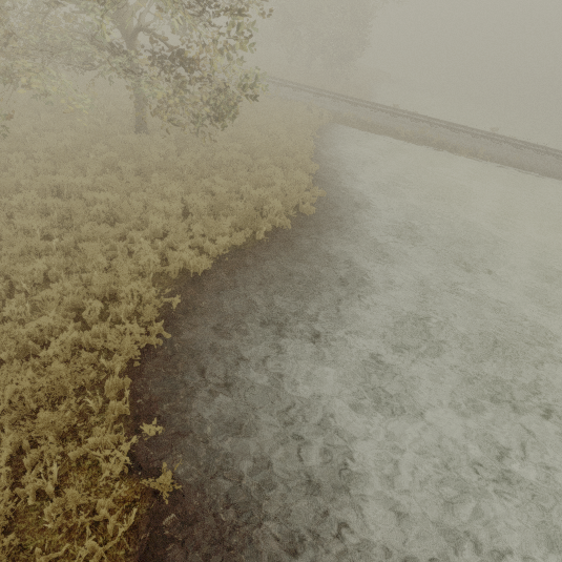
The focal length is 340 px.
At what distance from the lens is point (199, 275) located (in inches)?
323

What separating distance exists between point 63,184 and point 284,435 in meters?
9.20

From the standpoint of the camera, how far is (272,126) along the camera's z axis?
1633cm

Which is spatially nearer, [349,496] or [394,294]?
[349,496]

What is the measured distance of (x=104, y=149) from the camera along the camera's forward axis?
11.4m

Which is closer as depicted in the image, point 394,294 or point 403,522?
point 403,522

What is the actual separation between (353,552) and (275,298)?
4817 mm

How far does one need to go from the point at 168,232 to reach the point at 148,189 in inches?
84.3

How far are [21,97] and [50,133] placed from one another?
166 inches

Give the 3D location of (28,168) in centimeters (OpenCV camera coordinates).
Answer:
(-748, -335, 978)

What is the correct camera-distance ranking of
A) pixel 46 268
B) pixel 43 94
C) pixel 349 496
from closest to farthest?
pixel 349 496
pixel 46 268
pixel 43 94

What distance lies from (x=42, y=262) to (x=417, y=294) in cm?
917

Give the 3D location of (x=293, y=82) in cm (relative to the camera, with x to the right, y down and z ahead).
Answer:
(94, -1483, 2420)

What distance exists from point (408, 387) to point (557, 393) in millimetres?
3801

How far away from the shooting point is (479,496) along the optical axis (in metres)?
5.84

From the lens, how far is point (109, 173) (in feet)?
34.4

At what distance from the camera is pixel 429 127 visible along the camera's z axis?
72.4ft

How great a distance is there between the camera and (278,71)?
28.5 meters

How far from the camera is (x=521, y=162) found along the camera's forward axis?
69.4 ft

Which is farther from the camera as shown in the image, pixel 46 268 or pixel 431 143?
pixel 431 143

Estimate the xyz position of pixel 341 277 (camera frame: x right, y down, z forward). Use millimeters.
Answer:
(1687, -110, 9317)

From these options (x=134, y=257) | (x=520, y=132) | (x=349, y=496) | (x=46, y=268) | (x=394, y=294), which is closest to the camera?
(x=349, y=496)
